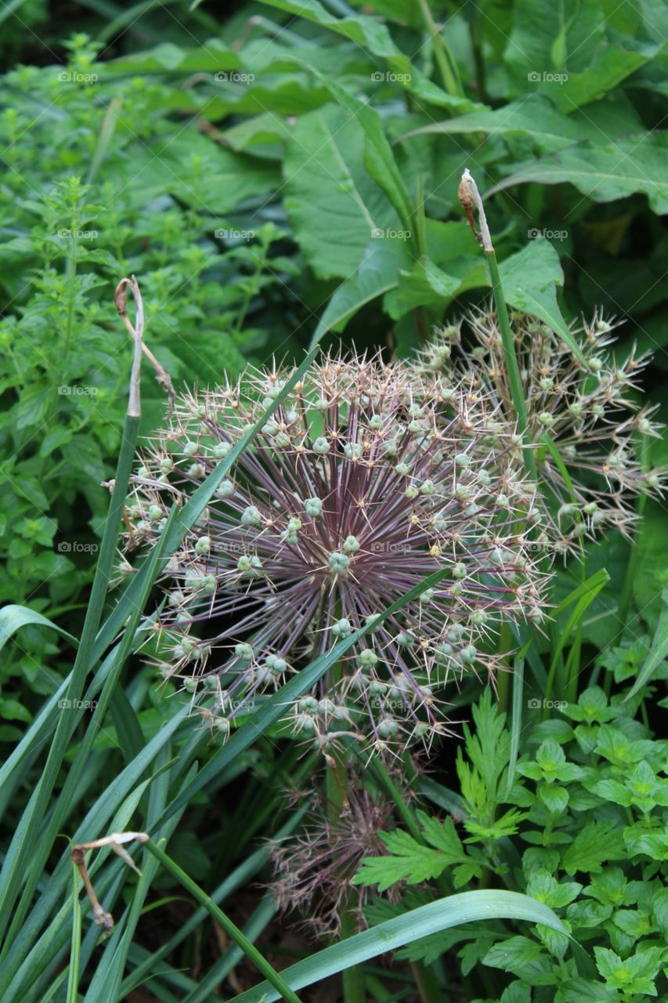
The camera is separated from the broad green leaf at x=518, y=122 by 930 mm.
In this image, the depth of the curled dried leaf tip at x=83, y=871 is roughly 576 mm.
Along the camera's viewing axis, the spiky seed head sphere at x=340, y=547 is 715 mm out.
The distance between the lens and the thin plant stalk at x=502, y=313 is 703 mm.
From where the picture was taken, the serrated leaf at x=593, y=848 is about 686 mm away.
